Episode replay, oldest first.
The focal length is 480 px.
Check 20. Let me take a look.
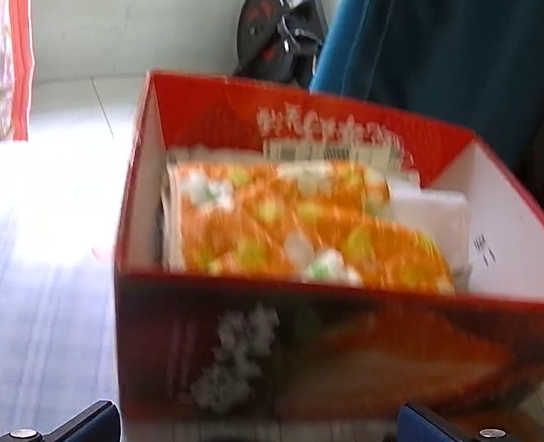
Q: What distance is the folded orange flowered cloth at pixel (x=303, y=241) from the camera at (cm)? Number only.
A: 30.6
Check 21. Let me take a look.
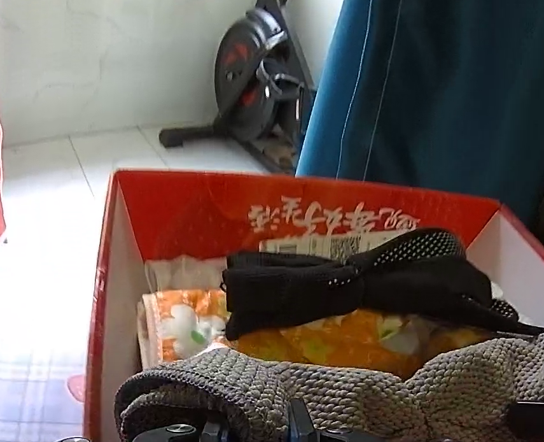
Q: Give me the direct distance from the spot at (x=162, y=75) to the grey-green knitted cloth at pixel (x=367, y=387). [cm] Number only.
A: 192.9
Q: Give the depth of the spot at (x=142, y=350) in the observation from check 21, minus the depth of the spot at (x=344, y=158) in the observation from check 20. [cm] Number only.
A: -19.4
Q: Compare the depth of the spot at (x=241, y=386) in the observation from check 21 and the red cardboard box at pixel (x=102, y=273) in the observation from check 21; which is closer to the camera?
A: spot at (x=241, y=386) in the observation from check 21
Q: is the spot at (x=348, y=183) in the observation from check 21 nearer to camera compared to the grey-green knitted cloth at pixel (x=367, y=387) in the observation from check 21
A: no
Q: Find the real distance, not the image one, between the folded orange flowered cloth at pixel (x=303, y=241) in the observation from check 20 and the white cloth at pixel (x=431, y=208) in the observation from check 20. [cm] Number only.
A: 11.0
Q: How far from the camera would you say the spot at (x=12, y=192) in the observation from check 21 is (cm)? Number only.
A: 143.5
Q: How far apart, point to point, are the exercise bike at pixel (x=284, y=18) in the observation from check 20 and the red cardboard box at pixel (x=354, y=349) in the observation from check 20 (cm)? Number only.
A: 146.1
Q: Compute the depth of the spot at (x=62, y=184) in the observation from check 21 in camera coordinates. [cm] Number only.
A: 151.0
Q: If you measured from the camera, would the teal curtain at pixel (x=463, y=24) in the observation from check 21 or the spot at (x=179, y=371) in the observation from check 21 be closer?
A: spot at (x=179, y=371) in the observation from check 21
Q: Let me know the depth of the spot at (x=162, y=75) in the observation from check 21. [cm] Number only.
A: 190.7
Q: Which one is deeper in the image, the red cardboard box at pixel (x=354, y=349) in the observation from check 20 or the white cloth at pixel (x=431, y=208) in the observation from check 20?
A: white cloth
